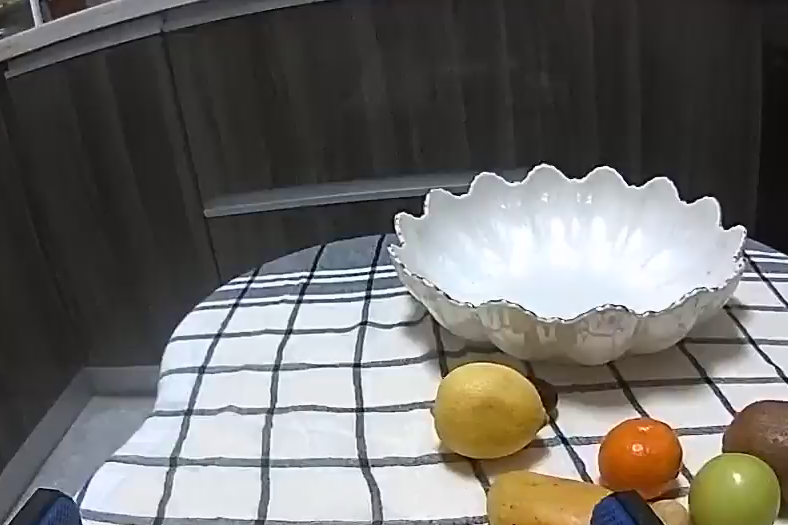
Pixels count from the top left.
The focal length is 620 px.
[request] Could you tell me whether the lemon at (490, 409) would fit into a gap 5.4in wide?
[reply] Yes
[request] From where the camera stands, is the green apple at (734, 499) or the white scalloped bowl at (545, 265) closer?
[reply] The green apple
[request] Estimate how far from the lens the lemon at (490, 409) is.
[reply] 31.9cm
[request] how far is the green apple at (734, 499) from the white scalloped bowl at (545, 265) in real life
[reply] 33.3cm
